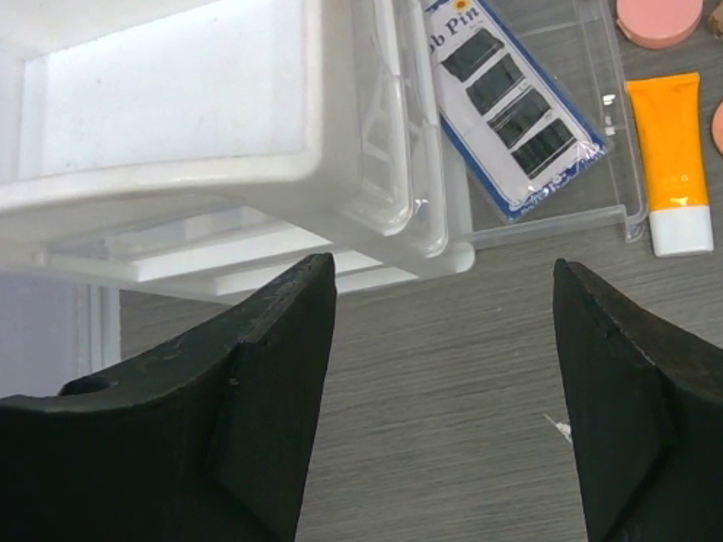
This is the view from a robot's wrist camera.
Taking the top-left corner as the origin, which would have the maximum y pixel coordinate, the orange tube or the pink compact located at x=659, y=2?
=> the orange tube
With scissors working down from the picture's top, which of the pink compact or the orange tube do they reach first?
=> the pink compact
